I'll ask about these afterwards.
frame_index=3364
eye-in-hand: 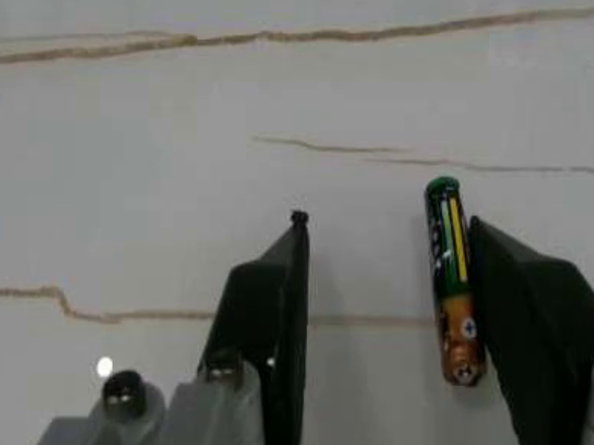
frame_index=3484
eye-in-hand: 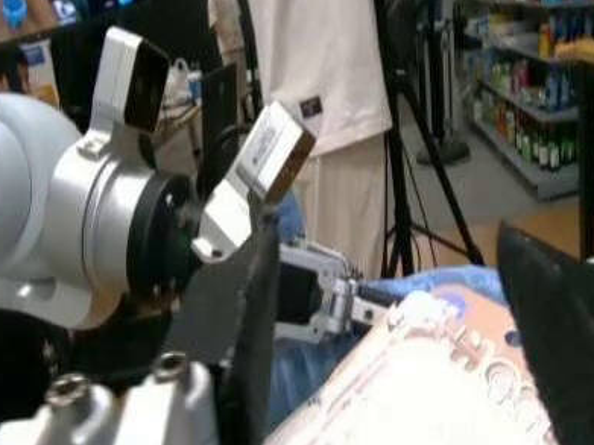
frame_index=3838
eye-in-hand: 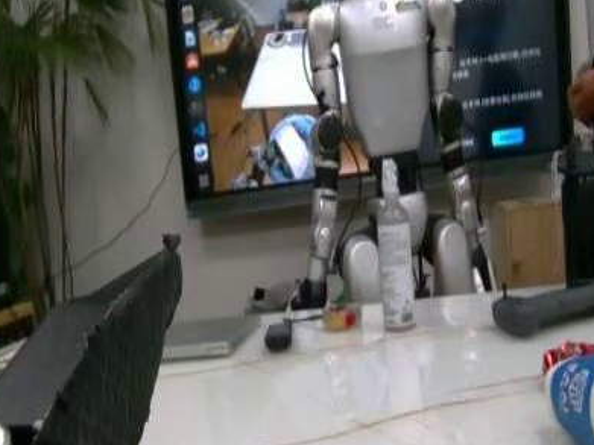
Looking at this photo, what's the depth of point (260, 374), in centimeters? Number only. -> 74.3
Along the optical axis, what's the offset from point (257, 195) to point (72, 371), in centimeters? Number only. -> -252.6
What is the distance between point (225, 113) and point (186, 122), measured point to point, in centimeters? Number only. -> 21.6
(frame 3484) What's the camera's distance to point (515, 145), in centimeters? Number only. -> 321.0
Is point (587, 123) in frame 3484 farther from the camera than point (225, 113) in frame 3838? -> Nope
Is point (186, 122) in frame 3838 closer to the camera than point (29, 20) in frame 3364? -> Nope
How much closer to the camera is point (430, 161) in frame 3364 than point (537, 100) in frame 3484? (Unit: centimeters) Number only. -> 271.2
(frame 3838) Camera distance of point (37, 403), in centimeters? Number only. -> 7.4
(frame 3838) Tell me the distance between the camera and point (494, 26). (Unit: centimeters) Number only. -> 234.2
